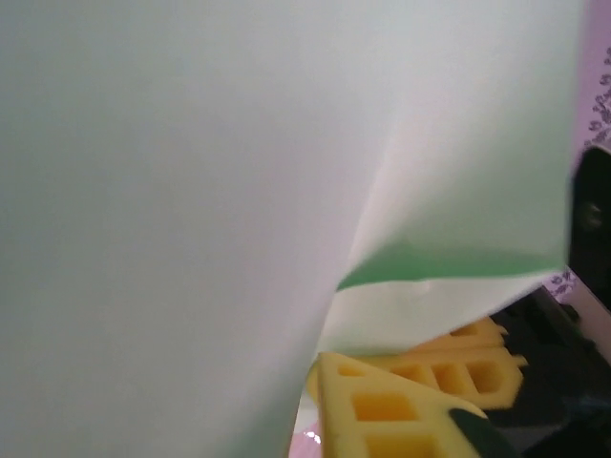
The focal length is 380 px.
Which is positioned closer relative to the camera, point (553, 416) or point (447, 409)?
point (447, 409)

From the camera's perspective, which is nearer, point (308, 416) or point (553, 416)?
point (553, 416)

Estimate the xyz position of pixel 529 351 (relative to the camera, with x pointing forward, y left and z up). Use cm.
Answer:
(9.7, -6.0, -3.1)

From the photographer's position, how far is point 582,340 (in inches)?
4.00

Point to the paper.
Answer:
(192, 192)

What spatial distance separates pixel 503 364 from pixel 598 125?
1.948 ft

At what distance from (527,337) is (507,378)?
0.02 metres

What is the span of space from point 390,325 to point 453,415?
4.9 centimetres

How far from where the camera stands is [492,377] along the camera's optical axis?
0.09 m

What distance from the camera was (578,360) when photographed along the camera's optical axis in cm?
9.5

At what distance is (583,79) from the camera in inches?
20.27

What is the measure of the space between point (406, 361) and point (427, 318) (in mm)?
15

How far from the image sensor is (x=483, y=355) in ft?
0.32

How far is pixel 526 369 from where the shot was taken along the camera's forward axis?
0.306ft

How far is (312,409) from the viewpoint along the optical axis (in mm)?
104

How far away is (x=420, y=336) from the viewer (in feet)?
0.37

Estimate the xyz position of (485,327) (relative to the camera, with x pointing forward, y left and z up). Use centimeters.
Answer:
(11.4, -5.7, -2.9)
